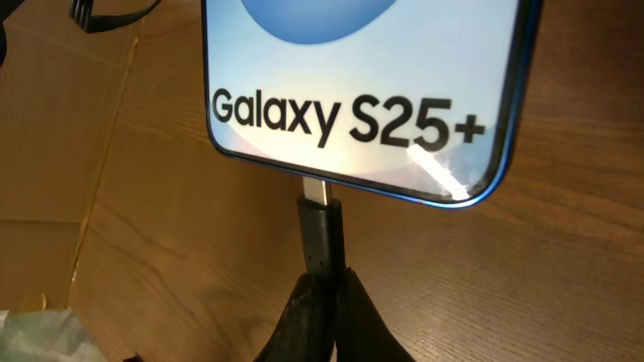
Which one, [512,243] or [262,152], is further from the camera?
[512,243]

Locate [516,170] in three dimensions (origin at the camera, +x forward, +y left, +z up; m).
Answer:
(0.267, -0.163, 0.008)

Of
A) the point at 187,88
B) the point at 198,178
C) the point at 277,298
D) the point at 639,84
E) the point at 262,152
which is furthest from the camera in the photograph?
the point at 187,88

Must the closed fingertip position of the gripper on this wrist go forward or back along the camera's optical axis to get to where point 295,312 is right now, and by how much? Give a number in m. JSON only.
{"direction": "back", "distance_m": 0.022}

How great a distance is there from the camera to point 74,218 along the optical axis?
0.761m

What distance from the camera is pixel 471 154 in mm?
61

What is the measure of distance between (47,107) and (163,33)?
289 mm

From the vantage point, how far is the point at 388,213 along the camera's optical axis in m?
0.327

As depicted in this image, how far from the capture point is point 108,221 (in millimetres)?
710

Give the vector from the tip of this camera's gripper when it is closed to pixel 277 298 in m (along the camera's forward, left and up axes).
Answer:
(0.299, 0.050, -0.109)

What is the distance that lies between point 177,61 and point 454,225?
0.602 meters

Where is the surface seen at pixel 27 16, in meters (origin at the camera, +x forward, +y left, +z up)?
(0.639, 0.574, 0.322)

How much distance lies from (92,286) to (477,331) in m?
0.773

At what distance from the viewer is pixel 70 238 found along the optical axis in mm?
762

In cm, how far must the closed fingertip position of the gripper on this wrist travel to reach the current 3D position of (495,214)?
22.9

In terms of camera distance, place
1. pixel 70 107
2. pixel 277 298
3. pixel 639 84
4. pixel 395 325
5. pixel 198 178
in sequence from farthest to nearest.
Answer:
pixel 70 107 > pixel 198 178 > pixel 277 298 > pixel 395 325 > pixel 639 84

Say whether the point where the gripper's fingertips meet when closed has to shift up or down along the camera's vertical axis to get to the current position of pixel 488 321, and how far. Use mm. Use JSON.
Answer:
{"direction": "down", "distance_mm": 79}

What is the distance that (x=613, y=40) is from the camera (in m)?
0.243

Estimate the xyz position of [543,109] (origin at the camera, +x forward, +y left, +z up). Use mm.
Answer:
(262, -182, 57)

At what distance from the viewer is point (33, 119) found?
674 millimetres

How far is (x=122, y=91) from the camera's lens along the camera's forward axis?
30.96 inches

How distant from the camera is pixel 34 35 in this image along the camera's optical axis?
2.138 feet

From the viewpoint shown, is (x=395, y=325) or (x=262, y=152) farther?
(x=395, y=325)

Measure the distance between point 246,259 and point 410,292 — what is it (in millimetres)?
227

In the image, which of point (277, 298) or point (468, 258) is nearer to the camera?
point (468, 258)

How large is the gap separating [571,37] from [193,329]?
0.555 metres

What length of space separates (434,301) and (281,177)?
231 mm
